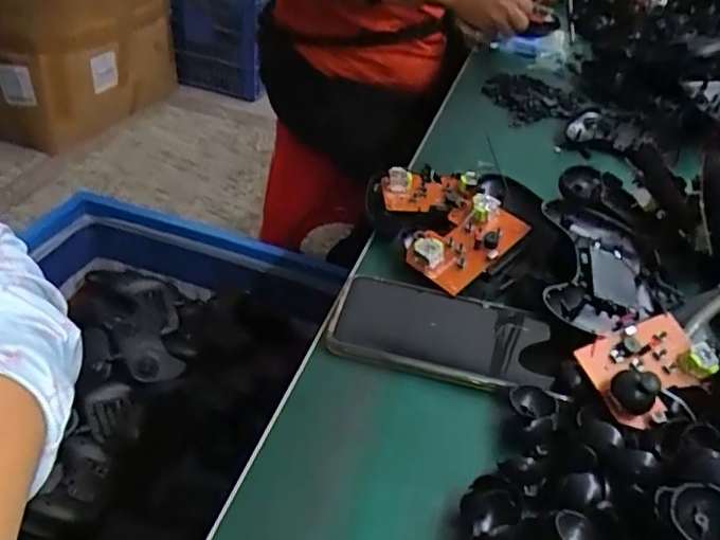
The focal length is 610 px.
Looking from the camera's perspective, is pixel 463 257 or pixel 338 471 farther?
pixel 463 257

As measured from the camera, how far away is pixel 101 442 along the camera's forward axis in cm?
83.7

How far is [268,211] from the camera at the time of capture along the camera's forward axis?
139.5 cm

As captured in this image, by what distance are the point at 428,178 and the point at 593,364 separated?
0.839 feet

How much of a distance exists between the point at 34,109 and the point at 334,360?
1.950m

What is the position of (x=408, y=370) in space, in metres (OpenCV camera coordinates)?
(0.031, 0.064, 0.391)

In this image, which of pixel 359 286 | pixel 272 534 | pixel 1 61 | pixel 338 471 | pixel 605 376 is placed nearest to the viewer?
pixel 272 534

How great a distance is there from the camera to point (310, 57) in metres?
0.978

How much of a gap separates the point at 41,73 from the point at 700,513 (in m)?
2.115

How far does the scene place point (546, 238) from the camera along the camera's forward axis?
1.560 feet

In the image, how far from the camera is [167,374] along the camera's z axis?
0.941 metres

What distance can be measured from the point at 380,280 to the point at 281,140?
31.92 inches

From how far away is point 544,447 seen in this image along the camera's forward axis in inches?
13.62

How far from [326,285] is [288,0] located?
0.455 meters

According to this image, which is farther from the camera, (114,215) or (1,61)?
(1,61)

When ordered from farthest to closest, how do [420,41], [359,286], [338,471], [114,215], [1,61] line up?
1. [1,61]
2. [114,215]
3. [420,41]
4. [359,286]
5. [338,471]

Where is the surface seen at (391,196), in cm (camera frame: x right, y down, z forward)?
(2.7, -6.4, 53.2)

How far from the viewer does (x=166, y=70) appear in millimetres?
2385

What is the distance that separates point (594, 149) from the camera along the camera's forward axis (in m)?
0.711

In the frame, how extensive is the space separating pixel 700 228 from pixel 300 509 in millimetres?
399

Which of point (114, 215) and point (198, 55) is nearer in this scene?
point (114, 215)

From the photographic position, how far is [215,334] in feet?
3.396

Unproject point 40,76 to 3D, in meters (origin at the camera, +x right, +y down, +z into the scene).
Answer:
(-0.998, -0.604, 1.900)
